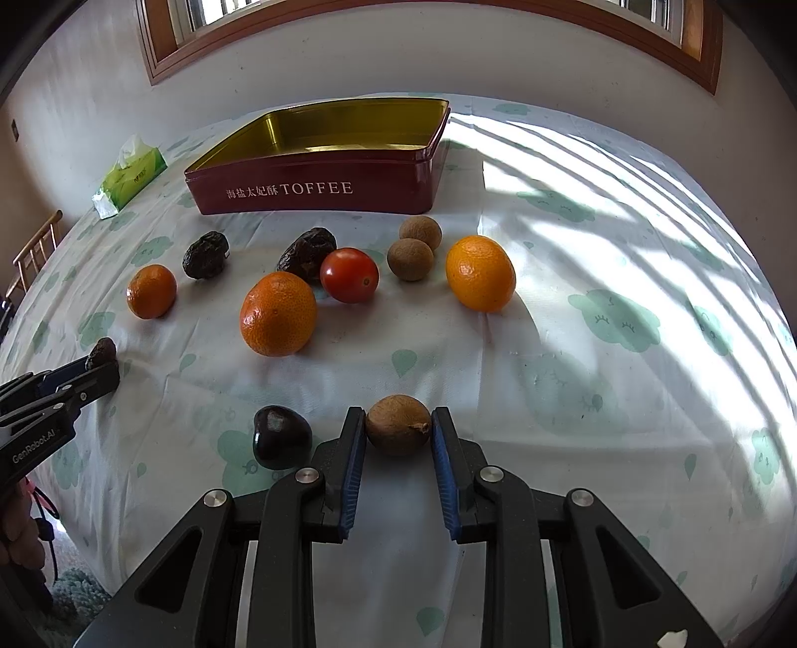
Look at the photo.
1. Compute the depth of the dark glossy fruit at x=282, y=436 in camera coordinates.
0.109 meters
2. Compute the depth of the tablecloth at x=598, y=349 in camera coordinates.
0.142 meters
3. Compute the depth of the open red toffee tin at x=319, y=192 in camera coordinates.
0.208 meters
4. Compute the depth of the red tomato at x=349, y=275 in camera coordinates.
0.149 meters
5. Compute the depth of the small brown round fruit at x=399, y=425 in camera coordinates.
0.110 meters
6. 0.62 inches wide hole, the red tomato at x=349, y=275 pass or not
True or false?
false
